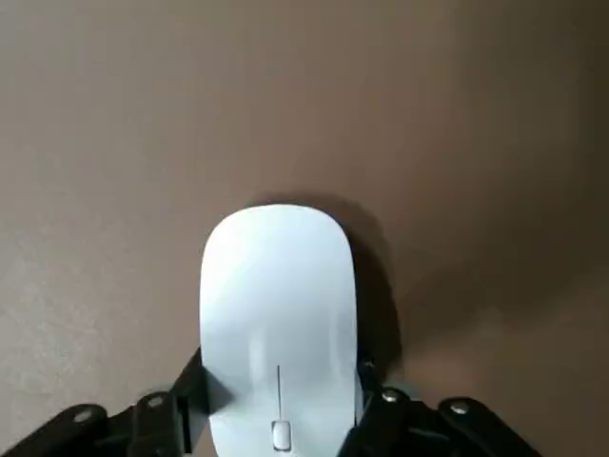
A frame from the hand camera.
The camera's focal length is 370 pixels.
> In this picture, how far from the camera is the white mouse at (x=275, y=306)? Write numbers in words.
one hundred thirty-two millimetres
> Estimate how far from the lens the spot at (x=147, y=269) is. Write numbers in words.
one hundred fifty-one millimetres
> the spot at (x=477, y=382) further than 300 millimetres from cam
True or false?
false
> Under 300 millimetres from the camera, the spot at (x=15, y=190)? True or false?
true
